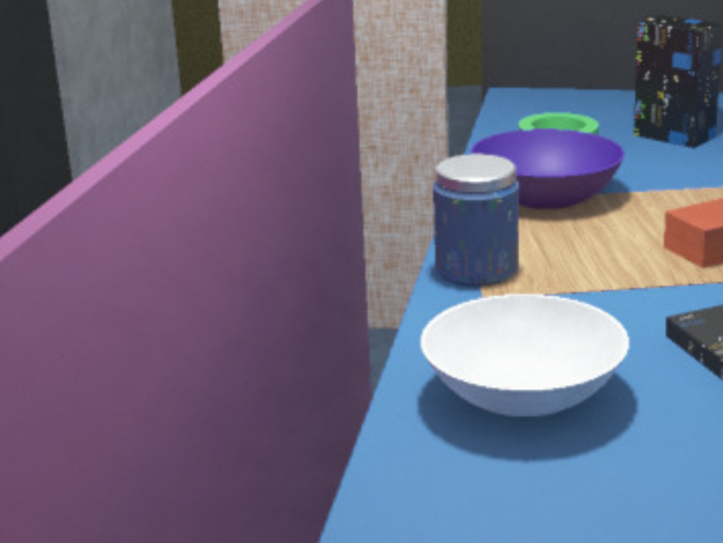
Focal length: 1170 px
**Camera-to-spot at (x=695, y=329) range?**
101.7 cm

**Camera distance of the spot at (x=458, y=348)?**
100.5 cm

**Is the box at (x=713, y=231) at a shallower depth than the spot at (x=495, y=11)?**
Yep

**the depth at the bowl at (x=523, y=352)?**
101.9 cm

